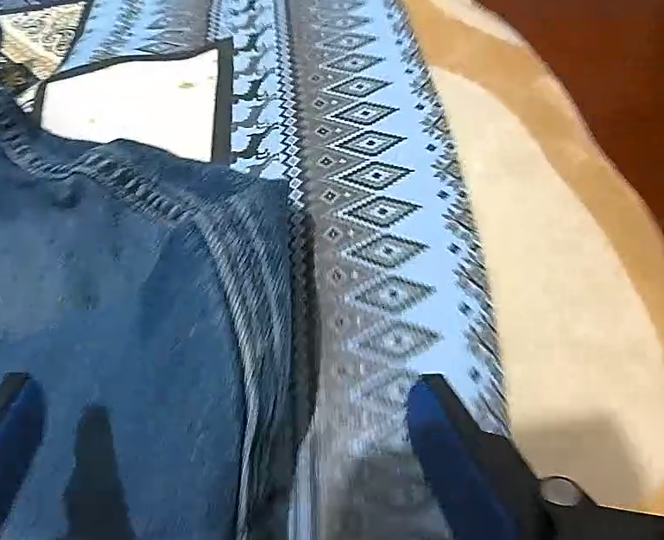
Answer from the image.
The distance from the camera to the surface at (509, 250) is 0.16m.
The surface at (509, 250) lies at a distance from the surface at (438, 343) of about 0.04m.
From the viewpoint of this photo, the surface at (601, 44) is 0.97m away.
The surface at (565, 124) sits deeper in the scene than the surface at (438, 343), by 0.06m.
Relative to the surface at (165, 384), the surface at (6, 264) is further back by 0.05m.
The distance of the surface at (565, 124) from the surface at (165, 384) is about 0.19m.
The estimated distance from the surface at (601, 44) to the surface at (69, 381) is 1.18m.
